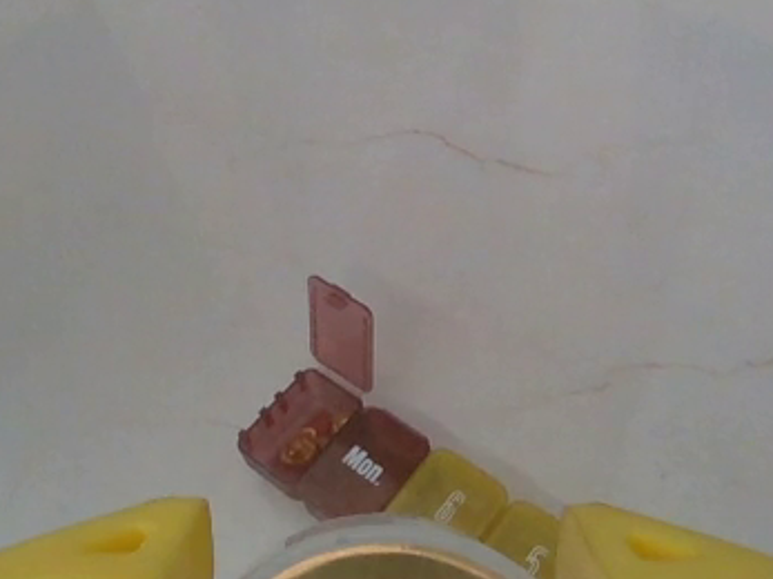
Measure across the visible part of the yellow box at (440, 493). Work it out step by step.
Actual span ≈ 2.7 cm
Opposite edges: (412, 475), (486, 524)
Span in pixels = √((486 - 412)² + (524 - 475)²) = 89 px
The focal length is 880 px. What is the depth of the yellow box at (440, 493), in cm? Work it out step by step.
Depth = focal length × actual span / span in pixels = 880 × 2.7 / 89 = 26.7 cm
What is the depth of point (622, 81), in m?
0.416
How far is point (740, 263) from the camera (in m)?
0.335
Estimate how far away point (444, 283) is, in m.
0.349
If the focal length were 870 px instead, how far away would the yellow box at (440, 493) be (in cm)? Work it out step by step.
Depth = focal length × actual span / span in pixels = 870 × 2.7 / 89 = 26.4 cm
